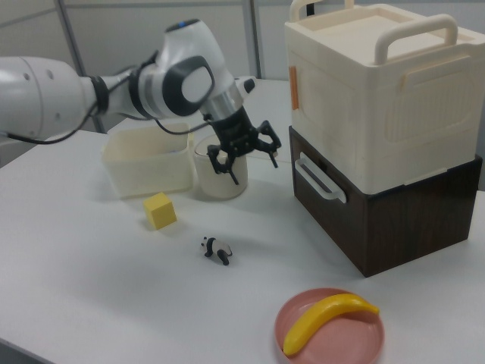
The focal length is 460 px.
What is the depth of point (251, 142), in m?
0.929
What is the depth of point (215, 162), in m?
0.953
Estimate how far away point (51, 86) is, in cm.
58.3
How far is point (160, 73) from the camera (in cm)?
75.5
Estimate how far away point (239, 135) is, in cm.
89.8
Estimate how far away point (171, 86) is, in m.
0.748
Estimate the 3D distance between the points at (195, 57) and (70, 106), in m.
0.256
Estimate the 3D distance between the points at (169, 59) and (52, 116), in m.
0.244
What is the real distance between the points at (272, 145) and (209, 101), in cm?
17.9
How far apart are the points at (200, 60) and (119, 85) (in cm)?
15.2
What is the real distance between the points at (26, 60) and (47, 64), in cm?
2.5
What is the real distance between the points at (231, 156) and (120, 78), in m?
0.267
